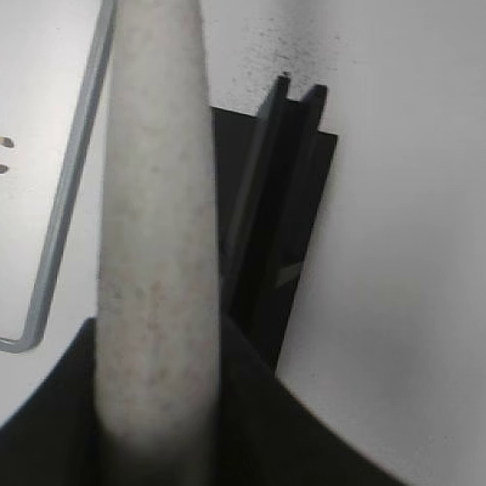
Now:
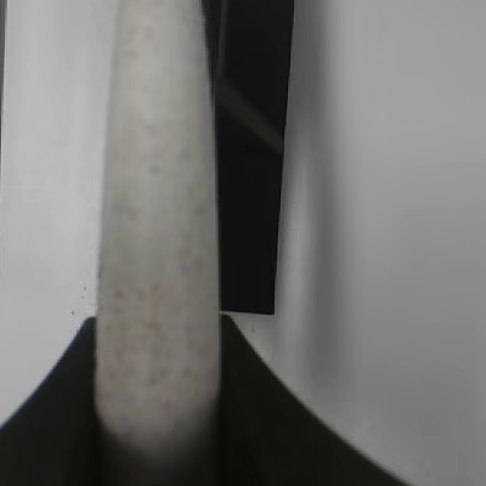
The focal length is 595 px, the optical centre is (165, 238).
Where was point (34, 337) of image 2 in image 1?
hidden
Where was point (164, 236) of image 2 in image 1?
moved
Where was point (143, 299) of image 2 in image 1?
moved
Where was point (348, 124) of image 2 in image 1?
[356, 262]
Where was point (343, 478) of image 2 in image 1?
on the gripper
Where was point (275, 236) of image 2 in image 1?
[282, 339]
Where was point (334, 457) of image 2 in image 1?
on the gripper
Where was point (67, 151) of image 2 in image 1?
hidden
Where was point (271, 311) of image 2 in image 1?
hidden
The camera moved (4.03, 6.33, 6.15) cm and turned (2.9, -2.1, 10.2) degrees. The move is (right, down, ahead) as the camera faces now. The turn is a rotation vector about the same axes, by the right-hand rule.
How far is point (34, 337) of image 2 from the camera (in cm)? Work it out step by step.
Match in image 1: hidden, so can't triangulate
Depth ≈ 30.0 cm
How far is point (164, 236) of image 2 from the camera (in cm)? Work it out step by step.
Match in image 1: it moved, so can't triangulate
Depth ≈ 7.4 cm
